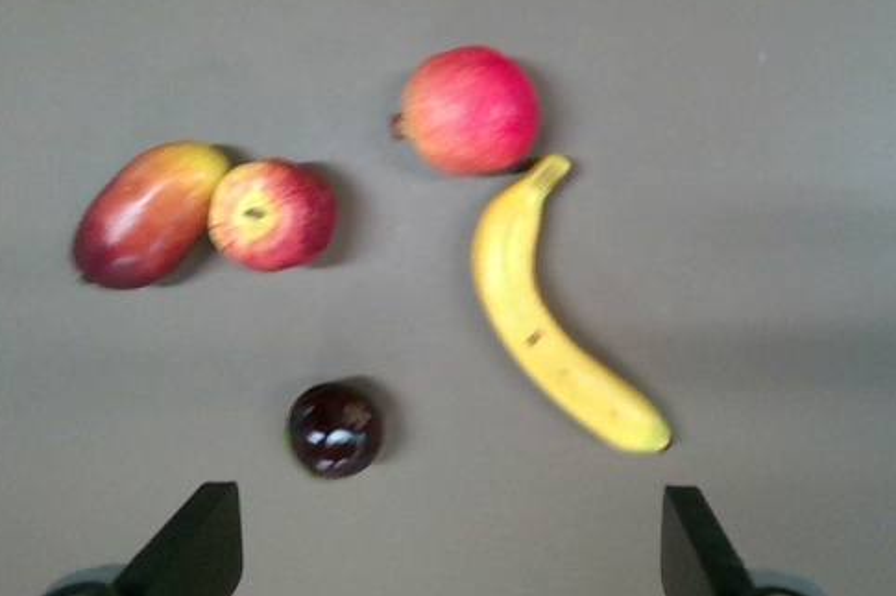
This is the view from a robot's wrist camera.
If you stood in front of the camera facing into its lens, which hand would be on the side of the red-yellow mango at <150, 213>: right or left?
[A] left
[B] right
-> [B] right
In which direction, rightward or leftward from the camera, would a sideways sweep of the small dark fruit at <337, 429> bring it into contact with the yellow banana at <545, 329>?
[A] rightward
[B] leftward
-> [A] rightward
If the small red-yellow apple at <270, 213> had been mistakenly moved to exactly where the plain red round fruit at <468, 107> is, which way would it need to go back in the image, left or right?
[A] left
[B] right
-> [A] left
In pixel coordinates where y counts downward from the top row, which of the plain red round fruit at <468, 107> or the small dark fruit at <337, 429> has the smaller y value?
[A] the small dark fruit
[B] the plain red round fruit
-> [B] the plain red round fruit
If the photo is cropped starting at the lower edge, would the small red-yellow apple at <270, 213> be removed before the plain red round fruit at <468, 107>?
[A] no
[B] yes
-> [B] yes
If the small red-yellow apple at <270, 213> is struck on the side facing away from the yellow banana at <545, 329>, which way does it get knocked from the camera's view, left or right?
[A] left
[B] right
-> [B] right
